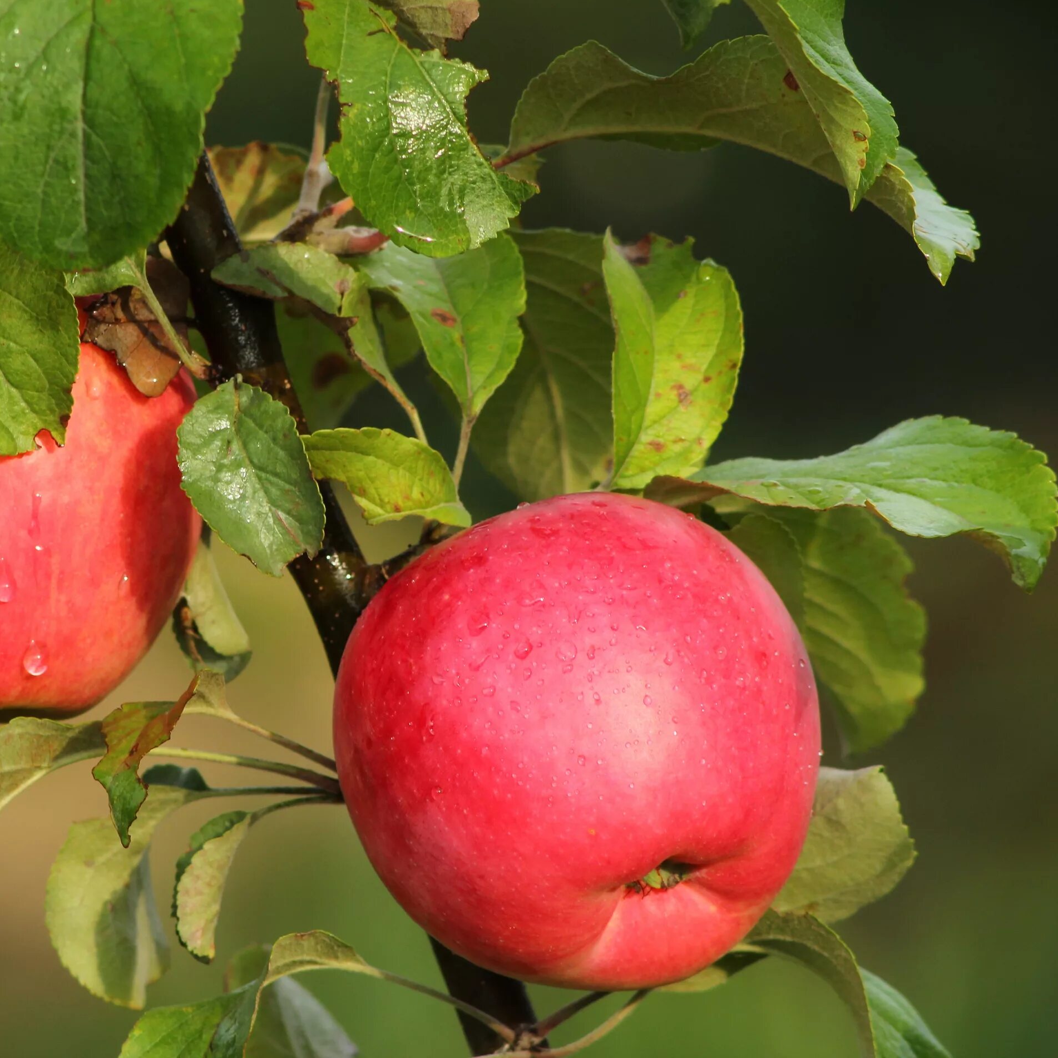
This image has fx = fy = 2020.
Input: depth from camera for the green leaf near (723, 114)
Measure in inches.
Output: around 11.8 inches
